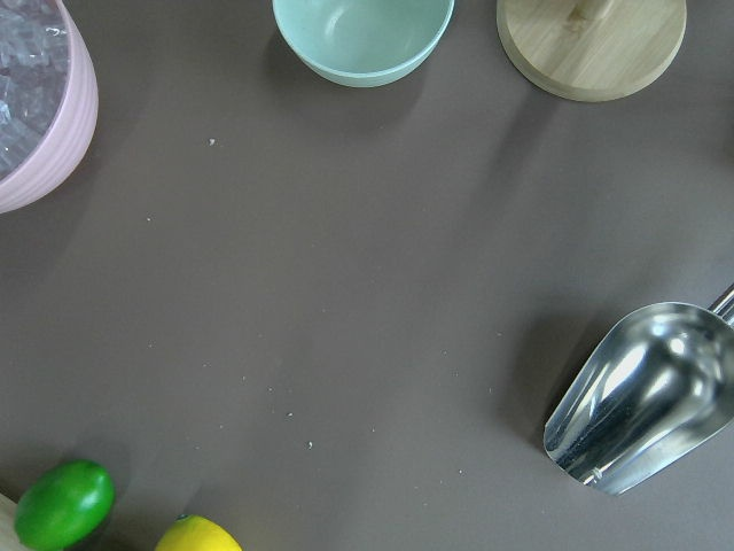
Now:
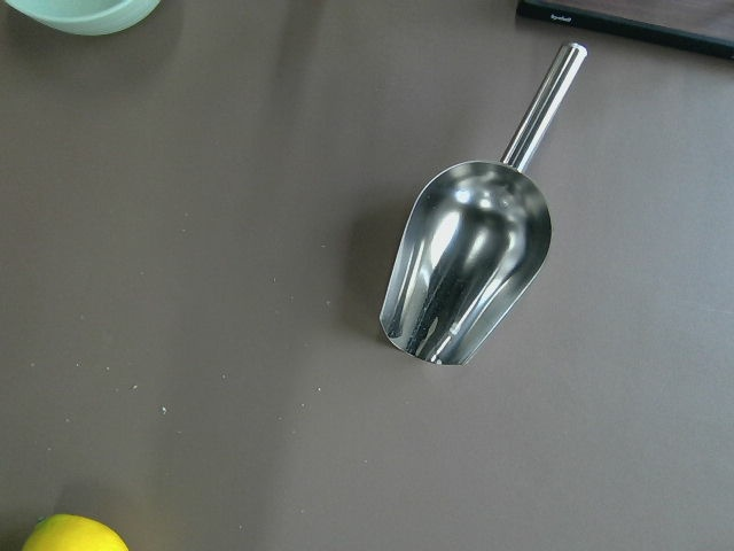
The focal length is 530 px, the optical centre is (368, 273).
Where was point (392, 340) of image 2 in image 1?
[548, 450]
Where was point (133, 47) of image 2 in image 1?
[372, 102]
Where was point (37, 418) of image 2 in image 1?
[195, 416]
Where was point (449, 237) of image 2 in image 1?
[633, 365]
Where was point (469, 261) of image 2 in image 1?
[648, 396]
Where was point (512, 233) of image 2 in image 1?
[699, 382]
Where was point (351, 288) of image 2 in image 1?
[516, 383]
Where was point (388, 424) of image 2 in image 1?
[518, 527]
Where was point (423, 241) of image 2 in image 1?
[609, 363]
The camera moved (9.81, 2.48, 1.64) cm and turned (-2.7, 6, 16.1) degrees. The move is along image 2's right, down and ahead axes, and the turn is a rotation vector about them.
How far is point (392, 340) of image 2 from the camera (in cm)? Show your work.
Match in image 1: (548, 450)
Lens distortion: small
Without the rotation = (548, 450) rotated by (2.7, -6, -16.1) degrees = (523, 371)
Parallax in x = 523 - 392 = 131 px
Pixels from centre = 523 - 368 = 155 px
Depth = (focal length · move right - pixels from centre · move ahead) / parallax = (530 · 9.81 - 155 · 1.64) / 131 = (5199.3 - 254.2) / 131 = 4945.1 / 131 = 37.7 cm
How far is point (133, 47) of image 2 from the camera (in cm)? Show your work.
Match in image 1: (372, 102)
Lens distortion: small
Without the rotation = (372, 102) rotated by (2.7, -6, -16.1) degrees = (264, 86)
Parallax in x = 264 - 133 = 131 px
Pixels from centre = 264 - 368 = -104 px
Depth = (focal length · move right - pixels from centre · move ahead) / parallax = (530 · 9.81 - (-104) · 1.64) / 131 = (5199.3 - (-170.56)) / 131 = 5369.86 / 131 = 41.0 cm
